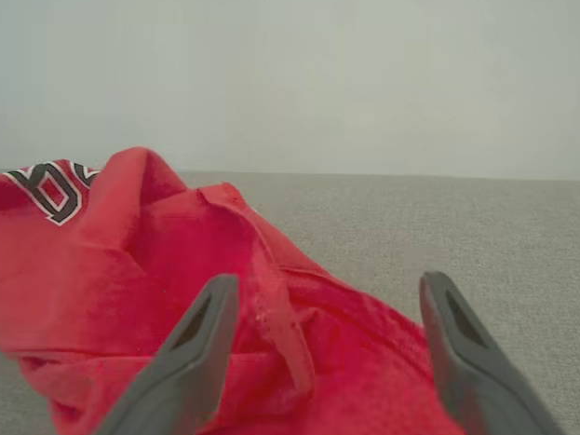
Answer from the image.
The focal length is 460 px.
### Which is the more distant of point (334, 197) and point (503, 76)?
point (503, 76)

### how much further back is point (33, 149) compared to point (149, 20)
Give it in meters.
about 0.134m

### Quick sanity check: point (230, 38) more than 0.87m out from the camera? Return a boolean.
false

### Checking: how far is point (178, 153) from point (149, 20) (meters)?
about 0.169m

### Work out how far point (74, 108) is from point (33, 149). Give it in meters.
about 0.109m

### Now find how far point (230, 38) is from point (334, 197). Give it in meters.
about 0.310m

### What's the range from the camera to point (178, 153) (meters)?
about 0.688m

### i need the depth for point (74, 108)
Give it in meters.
about 0.707m

